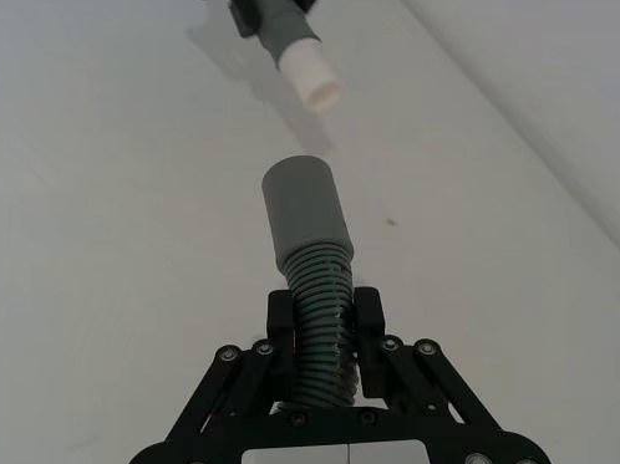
Input: What distance is the spot at pixel (334, 142) from the camera at in metres? Just the number.
Output: 0.316
Input: What's the camera depth reading for the spot at pixel (176, 47) in metres? Just the number.
Output: 0.340
Input: Depth reading at the spot at pixel (3, 341) in metres? Just the number.
Output: 0.209
